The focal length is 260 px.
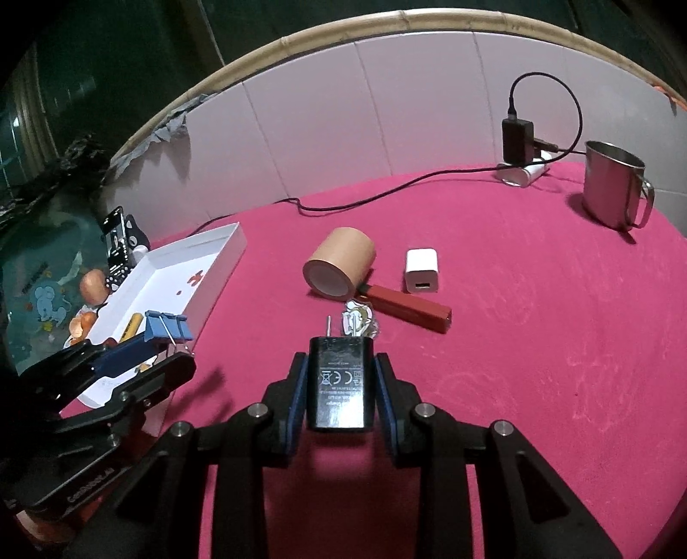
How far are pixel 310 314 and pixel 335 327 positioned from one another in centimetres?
3.2

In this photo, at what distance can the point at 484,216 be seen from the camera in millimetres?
269

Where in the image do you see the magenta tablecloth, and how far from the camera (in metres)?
(515, 344), 0.154 metres

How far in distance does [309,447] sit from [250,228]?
0.374 m

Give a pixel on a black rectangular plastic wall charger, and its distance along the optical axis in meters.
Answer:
(340, 382), 0.105 meters

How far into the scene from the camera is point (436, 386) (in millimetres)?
155

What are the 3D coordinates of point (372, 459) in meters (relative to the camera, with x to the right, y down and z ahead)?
(0.019, 0.100, 0.134)

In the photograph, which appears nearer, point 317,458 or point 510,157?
point 317,458

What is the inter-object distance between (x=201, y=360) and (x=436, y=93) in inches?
19.28

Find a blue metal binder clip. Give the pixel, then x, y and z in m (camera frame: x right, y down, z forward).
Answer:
[167, 329], at (-0.110, 0.025, 0.141)

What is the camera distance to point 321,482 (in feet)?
0.425

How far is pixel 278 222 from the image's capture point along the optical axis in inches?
16.26

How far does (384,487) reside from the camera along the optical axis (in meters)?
0.118

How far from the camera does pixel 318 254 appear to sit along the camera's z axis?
0.709 feet

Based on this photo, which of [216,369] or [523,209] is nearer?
[216,369]

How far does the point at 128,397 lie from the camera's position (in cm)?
9.0

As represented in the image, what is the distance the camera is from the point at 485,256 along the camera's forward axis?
8.86 inches

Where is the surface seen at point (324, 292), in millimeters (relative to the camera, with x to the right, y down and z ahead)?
(-15, 2, 241)

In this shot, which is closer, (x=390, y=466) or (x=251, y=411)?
(x=251, y=411)

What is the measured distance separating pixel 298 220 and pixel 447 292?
26.5 cm
